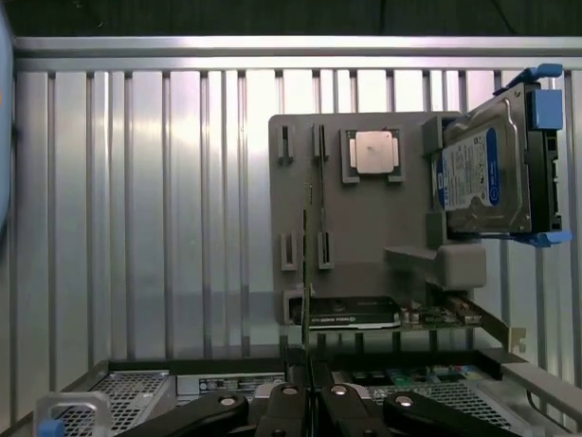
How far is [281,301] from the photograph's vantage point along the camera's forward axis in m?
0.387

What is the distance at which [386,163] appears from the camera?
1.240 ft

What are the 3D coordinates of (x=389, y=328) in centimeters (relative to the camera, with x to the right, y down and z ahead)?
(8.2, 9.2, 31.3)

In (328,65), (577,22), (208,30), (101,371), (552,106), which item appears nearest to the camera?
(552,106)

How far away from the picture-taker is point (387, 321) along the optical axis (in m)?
0.313

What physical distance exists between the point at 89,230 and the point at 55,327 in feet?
0.347

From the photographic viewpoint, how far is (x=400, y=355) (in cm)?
38.1

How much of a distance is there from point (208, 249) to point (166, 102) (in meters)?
0.162

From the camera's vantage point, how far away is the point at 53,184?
0.384m

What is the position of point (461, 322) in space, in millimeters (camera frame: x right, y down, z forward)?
(146, 90, 319)

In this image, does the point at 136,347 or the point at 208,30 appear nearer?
the point at 136,347

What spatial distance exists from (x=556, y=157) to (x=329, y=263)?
202 mm

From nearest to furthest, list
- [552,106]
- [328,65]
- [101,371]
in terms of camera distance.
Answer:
[552,106] < [101,371] < [328,65]

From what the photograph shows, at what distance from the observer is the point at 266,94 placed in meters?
0.397

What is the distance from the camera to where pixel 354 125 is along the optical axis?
39.2 centimetres

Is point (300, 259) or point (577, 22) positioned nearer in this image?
point (300, 259)

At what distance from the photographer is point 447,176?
13.91 inches

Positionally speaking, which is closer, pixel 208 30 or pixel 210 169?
pixel 210 169

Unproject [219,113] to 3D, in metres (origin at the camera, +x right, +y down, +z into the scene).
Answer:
(-0.076, -0.111, 0.395)

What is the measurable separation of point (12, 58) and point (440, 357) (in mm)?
523

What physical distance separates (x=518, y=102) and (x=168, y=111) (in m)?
0.319

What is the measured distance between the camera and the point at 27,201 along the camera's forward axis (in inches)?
15.03

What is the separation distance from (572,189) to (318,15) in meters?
1.108
